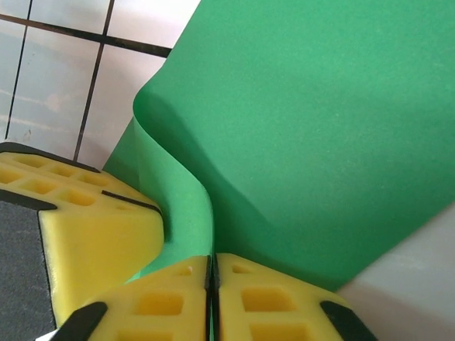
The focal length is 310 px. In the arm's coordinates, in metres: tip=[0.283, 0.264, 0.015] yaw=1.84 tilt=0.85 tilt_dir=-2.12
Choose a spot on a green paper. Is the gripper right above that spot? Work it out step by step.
Green paper: at (302, 92)
Going straight down, the gripper lands at: (224, 267)
Error right in the image: about 0.030 m
Error up in the image: about 0.051 m
Image right, in the arm's axes = (cos(yaw), sin(yaw)) = (cos(1.84), sin(1.84)) = (-0.266, 0.964)
Image up, in the arm's axes = (-sin(yaw), cos(yaw)) = (-0.964, -0.266)
Move = error right * image right + error up * image up = 0.030 * (-0.266, 0.964) + 0.051 * (-0.964, -0.266) = (-0.057, 0.015) m
Goal = tip + move = (0.283, 0.264) + (-0.057, 0.015) = (0.226, 0.279) m
Distance to move = sqrt((-0.057)^2 + 0.015^2) = 0.059 m
Lined up (within 0.02 m)? 0.059 >= 0.02, so no
